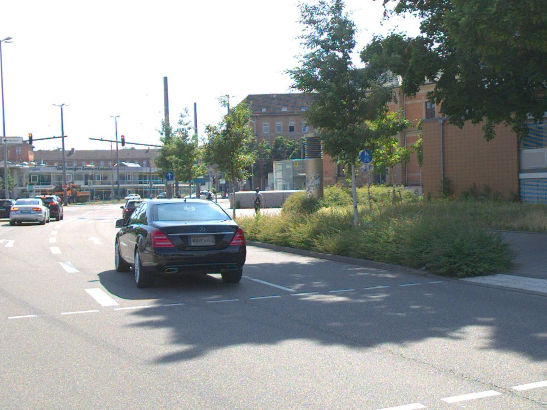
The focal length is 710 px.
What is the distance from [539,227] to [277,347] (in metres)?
15.3

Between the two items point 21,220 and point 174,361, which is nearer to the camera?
point 174,361

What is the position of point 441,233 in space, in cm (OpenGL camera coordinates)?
(341, -55, -1431)

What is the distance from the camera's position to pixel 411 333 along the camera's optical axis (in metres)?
7.91

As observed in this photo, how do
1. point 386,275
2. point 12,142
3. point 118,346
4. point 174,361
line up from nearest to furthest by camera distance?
point 174,361 → point 118,346 → point 386,275 → point 12,142

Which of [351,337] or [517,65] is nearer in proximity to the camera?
[351,337]

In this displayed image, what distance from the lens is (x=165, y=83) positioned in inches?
2350

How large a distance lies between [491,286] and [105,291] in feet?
21.2

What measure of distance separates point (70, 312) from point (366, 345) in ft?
15.2

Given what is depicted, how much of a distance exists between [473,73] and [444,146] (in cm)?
1600

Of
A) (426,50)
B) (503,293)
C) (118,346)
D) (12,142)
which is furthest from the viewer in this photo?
(12,142)

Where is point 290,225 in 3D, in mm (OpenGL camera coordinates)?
(518, -588, -21121)

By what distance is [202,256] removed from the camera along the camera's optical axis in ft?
38.5

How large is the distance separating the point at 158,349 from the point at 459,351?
9.95 feet

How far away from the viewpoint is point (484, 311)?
9.15 metres

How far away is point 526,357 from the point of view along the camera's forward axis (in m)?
6.60

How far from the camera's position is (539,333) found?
299 inches

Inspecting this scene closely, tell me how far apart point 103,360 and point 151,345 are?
29.5 inches

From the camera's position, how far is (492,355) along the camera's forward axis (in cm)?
662

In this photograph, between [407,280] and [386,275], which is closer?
[407,280]

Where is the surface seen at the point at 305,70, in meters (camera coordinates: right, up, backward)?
(0.79, 3.09, -17.14)

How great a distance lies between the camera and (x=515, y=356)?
6.63m

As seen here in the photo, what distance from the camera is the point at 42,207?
4241cm
